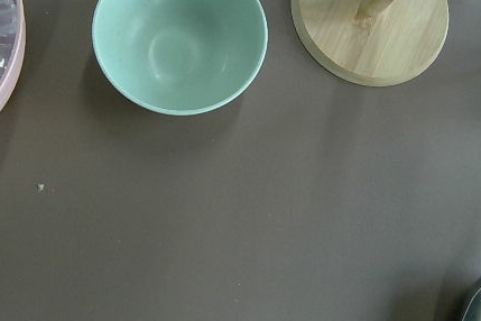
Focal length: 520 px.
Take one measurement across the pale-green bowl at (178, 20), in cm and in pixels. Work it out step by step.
Actual size: about 13.4 cm
Opposite edges: (92, 33), (267, 33)
Size in the image = 267 - 92 = 175 px
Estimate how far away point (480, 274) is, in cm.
43.4
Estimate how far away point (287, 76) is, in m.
0.46
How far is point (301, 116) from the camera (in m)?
0.45
